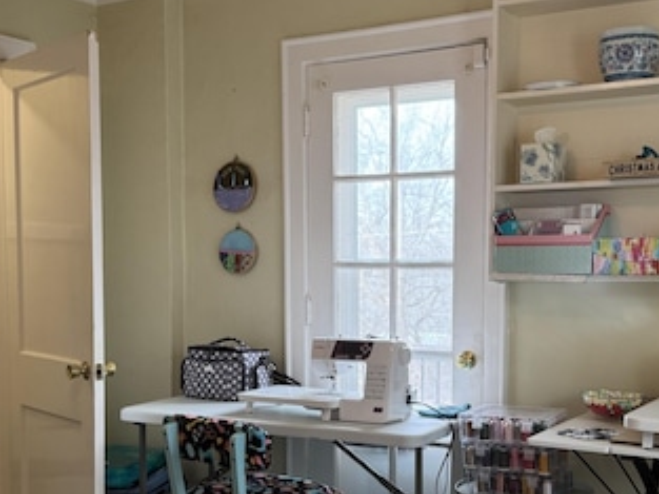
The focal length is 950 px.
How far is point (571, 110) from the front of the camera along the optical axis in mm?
3266

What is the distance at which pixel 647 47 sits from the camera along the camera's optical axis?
2.97m

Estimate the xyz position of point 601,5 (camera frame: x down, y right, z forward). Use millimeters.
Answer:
(-800, 905, 3212)

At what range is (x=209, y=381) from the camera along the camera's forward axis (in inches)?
144

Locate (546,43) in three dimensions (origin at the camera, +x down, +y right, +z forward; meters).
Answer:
(-0.70, 0.75, 3.34)

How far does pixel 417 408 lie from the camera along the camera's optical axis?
339 cm

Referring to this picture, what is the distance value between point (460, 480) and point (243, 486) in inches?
32.1

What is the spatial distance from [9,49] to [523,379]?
7.87 ft

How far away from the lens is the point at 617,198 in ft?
10.4

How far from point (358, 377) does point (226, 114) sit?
1.24 m

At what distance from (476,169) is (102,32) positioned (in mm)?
1891

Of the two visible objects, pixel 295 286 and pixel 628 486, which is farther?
pixel 295 286

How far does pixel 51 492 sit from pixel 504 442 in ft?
5.54

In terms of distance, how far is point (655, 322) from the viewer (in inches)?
121

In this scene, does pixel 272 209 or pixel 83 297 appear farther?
pixel 272 209

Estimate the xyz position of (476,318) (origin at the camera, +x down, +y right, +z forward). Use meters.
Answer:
(0.26, 0.53, 3.42)

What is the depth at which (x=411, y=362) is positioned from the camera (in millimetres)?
3566

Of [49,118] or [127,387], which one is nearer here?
[49,118]

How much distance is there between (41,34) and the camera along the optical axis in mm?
4089

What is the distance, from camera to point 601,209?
309cm

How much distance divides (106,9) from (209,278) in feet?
4.18
